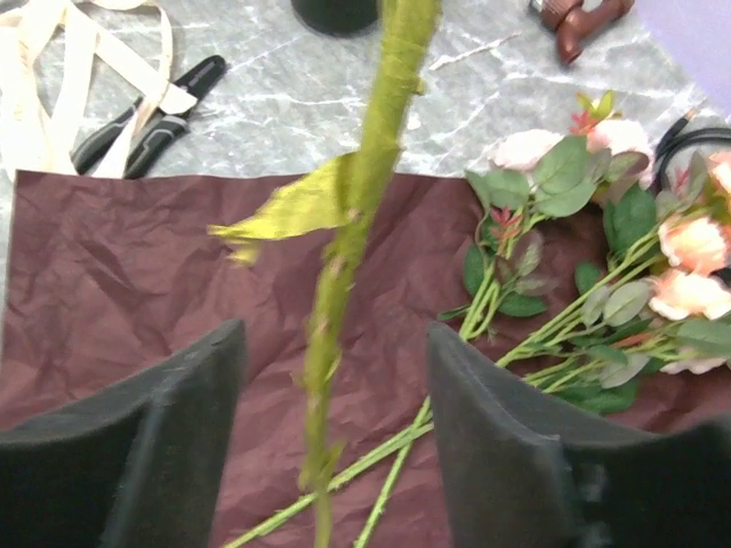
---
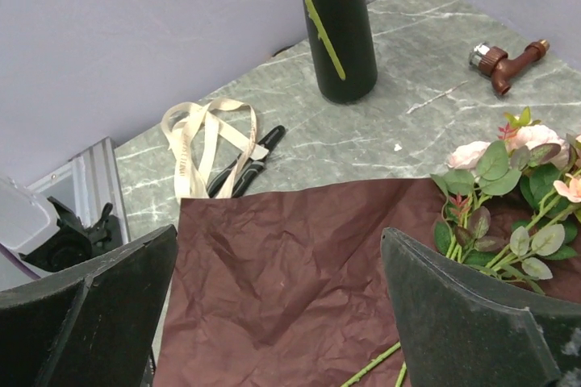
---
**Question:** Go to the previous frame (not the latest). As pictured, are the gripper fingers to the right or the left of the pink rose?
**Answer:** Left

